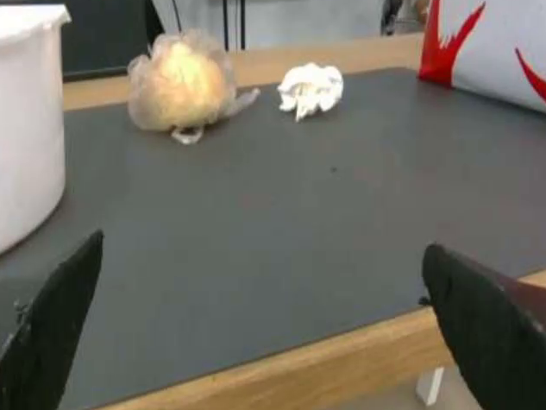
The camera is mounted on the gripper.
the white tissue length (millimetres)	62
the bag located at 536,26 camera depth (millimetres)	356
depth of the white tissue (millimetres)	403
d(the bag located at 536,26, the white tissue located at 311,86) (millimetres)	192
